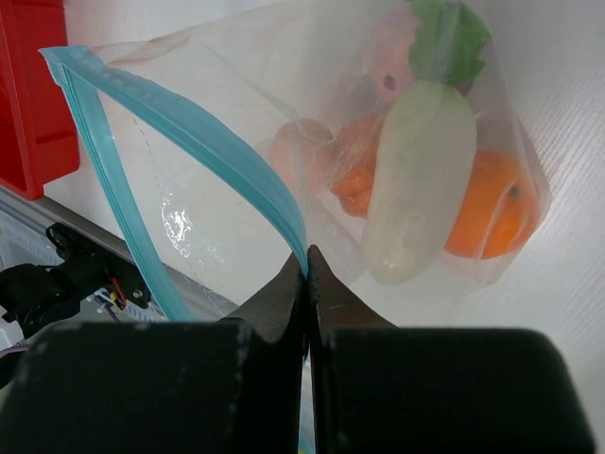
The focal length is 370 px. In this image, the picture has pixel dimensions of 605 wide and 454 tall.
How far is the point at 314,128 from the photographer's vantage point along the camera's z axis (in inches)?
13.85

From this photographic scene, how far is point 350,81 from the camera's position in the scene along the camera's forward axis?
1.057ft

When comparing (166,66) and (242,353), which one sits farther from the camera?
(166,66)

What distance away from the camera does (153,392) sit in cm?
2.7

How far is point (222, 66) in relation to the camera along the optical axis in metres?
0.37

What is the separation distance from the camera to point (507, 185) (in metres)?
0.29

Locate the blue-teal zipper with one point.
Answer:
(190, 132)

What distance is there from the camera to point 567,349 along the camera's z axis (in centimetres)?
32.3

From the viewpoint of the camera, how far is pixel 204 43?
14.34 inches

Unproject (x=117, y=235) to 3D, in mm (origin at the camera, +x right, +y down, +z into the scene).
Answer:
(-279, 32, 542)

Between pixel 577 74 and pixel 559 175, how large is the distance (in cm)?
7.3

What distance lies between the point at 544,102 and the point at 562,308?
18.2 cm

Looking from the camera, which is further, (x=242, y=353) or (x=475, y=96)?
(x=475, y=96)

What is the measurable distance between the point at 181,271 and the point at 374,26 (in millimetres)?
396

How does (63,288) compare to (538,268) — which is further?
(63,288)

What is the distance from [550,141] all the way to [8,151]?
2.017 feet

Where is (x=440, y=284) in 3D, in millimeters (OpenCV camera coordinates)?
(137, 69, 352)

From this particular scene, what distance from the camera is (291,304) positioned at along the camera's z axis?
0.09m
